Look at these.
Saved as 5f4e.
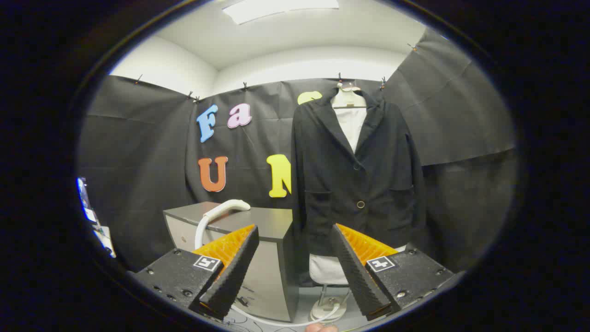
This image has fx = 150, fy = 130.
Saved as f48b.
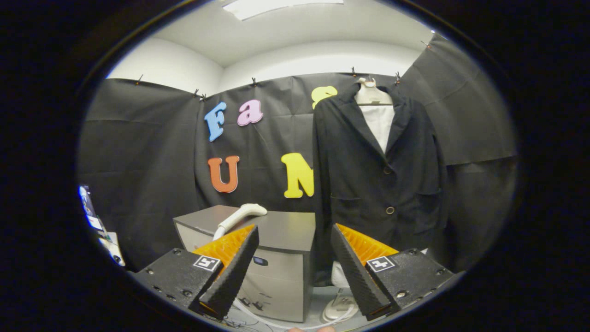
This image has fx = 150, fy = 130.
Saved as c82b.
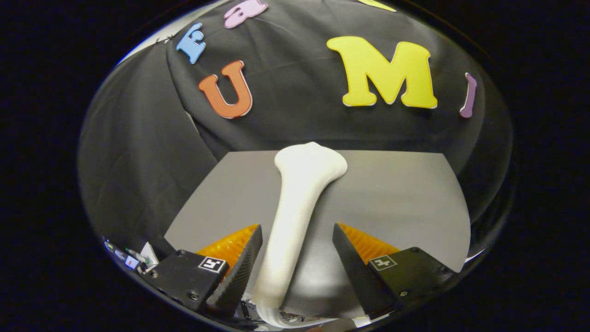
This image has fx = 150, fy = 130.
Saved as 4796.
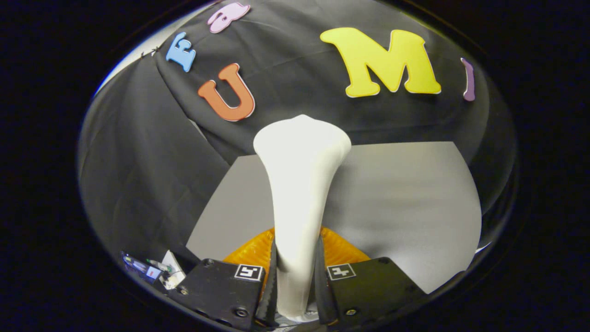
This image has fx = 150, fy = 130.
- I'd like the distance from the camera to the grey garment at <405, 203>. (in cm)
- Close to 15.8 centimeters.
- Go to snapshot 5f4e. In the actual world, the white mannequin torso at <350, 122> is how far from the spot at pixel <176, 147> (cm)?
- ~119.7 centimeters
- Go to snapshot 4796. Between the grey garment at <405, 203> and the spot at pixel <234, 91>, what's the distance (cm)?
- My estimate is 66.2 centimeters.
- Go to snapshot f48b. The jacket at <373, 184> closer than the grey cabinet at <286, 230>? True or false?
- true
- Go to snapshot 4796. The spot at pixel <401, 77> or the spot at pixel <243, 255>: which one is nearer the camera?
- The spot at pixel <243, 255> is nearer the lens.
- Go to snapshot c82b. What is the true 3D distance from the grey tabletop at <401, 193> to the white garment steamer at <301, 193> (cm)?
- It's about 14.7 centimeters.
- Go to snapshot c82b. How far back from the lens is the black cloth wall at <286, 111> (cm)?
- 53.3 centimeters or so.
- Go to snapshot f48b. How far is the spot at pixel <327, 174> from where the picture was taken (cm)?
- Close to 44.3 centimeters.
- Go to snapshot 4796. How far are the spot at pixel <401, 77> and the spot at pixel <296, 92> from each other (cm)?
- 37.5 centimeters
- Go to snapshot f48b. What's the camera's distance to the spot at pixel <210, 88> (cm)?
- That's 118.3 centimeters.
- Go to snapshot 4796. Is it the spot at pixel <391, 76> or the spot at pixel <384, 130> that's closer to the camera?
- It's the spot at pixel <391, 76>.
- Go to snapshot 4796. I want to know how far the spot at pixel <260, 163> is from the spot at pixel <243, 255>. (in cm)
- About 27.3 centimeters.
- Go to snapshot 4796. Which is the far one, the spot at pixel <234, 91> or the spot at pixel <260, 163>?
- The spot at pixel <234, 91>, I'd say.
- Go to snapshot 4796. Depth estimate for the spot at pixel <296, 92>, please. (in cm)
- Close to 46.3 centimeters.
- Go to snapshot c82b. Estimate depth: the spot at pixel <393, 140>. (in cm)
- Looks like 49.1 centimeters.
